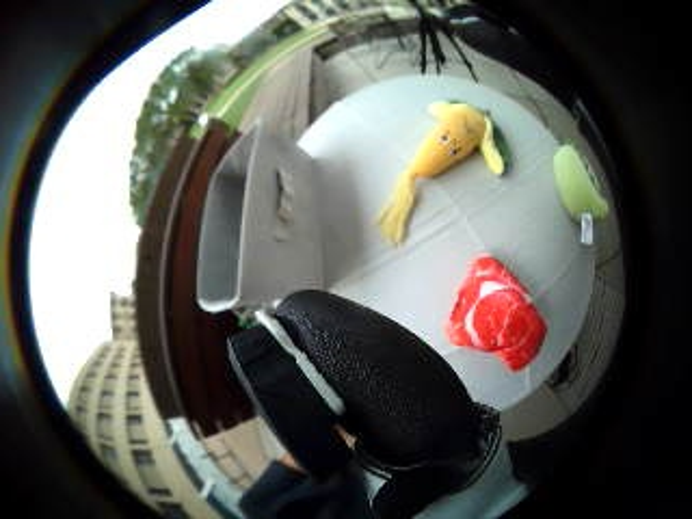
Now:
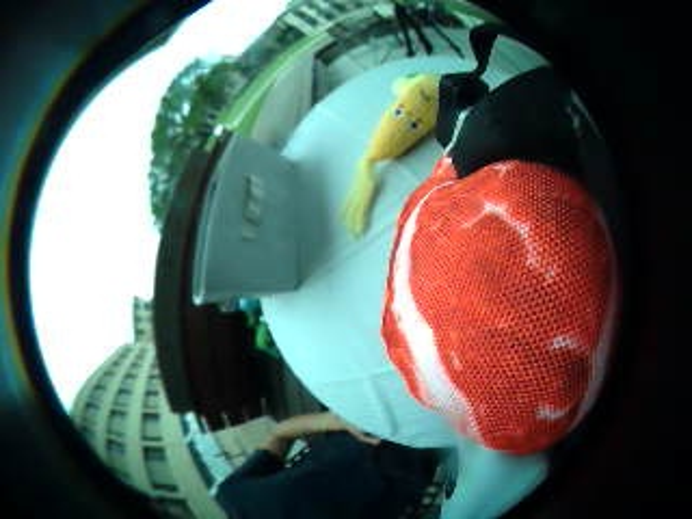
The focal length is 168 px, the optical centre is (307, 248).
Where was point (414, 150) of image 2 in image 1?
[449, 171]
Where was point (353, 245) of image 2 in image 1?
[390, 252]
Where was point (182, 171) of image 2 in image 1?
[167, 161]
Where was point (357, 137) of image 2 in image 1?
[391, 147]
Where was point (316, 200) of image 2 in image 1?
[347, 203]
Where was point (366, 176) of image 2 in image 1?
[408, 190]
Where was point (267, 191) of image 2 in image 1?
[295, 189]
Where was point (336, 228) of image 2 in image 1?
[371, 233]
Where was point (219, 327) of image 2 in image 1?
[208, 327]
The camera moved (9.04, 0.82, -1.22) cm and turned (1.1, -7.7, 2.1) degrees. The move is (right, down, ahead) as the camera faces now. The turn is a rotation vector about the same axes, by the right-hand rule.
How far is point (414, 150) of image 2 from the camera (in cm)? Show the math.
Match in image 1: (449, 171)
Lens distortion: too large to triangulate
Estimated depth ~ 17.4 cm
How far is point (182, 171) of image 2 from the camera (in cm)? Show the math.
Match in image 1: (167, 161)
Lens distortion: too large to triangulate
Estimated depth ~ 116.4 cm
